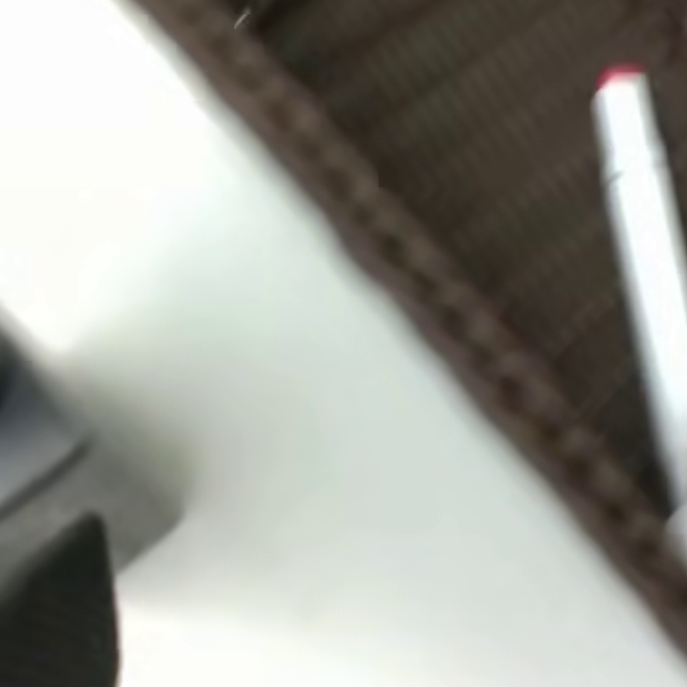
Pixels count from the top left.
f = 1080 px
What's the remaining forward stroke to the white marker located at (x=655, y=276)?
Looks like 0.21 m.
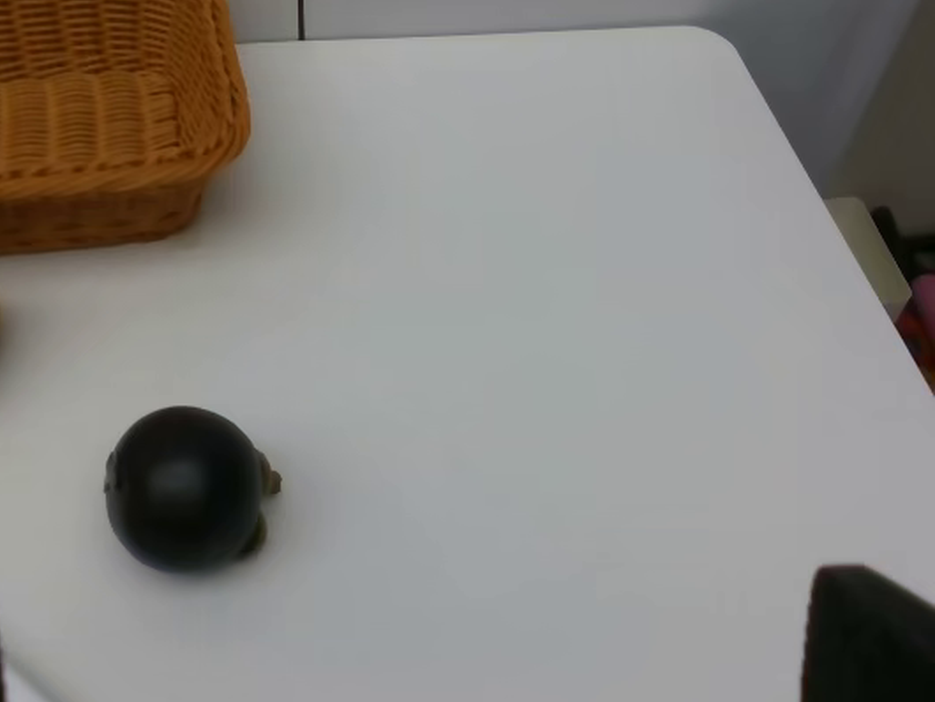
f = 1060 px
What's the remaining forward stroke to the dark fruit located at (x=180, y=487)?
Looks like 0.24 m.
